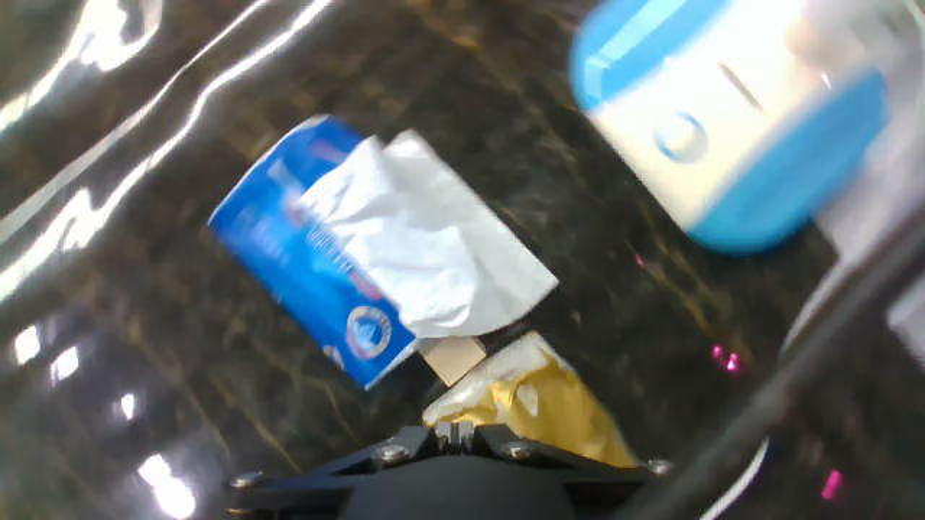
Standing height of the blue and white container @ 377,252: 5.8 cm
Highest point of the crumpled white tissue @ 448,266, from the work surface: 5.8 cm
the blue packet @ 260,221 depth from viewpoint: 38.9 cm
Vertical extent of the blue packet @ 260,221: 4.8 cm
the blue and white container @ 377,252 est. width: 15.6 cm
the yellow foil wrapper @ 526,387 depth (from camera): 37.6 cm
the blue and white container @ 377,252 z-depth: 37.2 cm
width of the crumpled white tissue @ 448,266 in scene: 13.5 cm
